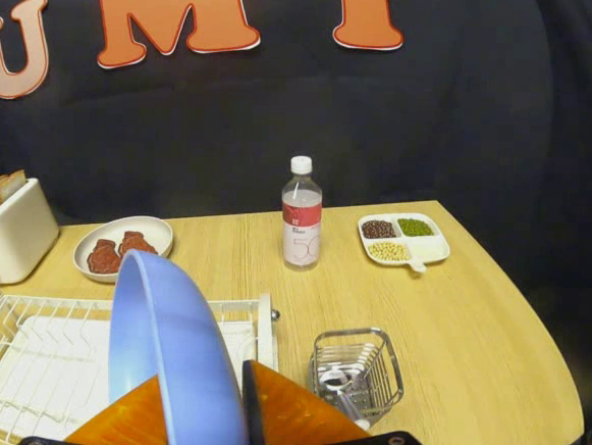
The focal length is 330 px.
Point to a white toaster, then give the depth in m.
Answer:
(5,233), 0.407 m

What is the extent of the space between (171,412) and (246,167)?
0.67m

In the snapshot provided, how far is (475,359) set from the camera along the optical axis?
1.123 feet

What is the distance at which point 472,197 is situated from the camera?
792 millimetres

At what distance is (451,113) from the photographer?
66.9 cm

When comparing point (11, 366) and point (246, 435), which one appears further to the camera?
point (11, 366)

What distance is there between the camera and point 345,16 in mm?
542

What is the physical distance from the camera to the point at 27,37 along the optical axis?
461 mm

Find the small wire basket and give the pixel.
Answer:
(360, 369)

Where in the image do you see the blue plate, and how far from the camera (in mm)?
(163, 337), 96 mm

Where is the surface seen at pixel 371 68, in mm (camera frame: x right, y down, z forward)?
(173, -353, 609)

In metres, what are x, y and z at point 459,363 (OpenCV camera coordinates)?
(0.213, 0.189, 0.340)

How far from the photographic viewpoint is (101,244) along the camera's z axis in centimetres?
55.6

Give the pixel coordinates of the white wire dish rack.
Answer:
(31, 357)

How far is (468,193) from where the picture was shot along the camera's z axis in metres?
0.79

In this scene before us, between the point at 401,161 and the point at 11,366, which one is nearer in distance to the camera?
the point at 11,366

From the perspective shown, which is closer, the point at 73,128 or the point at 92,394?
the point at 92,394

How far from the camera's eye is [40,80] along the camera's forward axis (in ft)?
1.75

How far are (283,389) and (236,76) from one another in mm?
639

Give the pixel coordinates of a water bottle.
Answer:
(302, 216)

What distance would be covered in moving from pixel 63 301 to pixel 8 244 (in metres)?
0.23

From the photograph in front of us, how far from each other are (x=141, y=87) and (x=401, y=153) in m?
0.59
